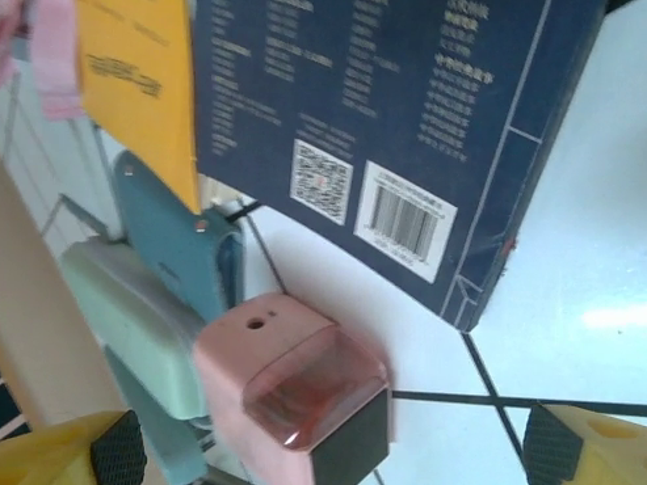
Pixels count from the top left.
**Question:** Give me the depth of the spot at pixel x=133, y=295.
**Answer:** approximately 34.1 cm

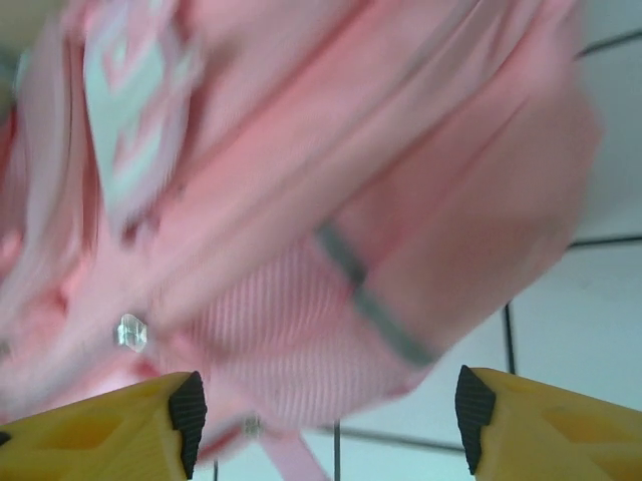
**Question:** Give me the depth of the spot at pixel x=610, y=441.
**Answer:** approximately 6.2 cm

